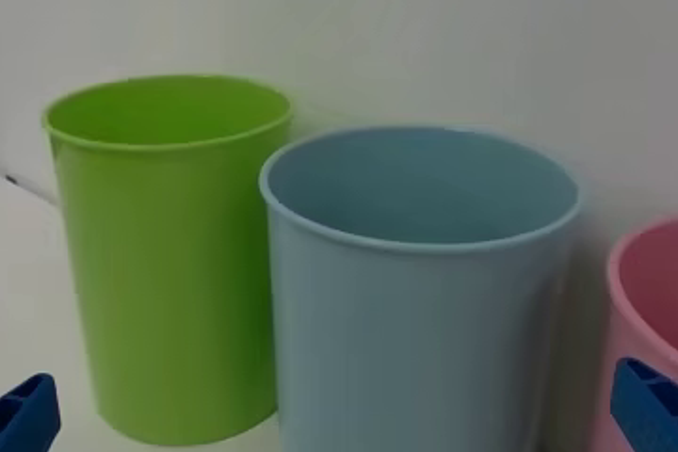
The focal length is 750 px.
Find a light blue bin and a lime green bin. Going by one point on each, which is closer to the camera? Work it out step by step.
Light blue bin: pixel (413, 313), depth ≈ 32.8 cm
Lime green bin: pixel (164, 217), depth ≈ 44.0 cm
Comparison: 32.8 < 44.0
Closer to the camera: light blue bin
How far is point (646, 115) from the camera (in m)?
0.391
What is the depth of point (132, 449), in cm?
51.1
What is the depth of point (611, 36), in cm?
39.1
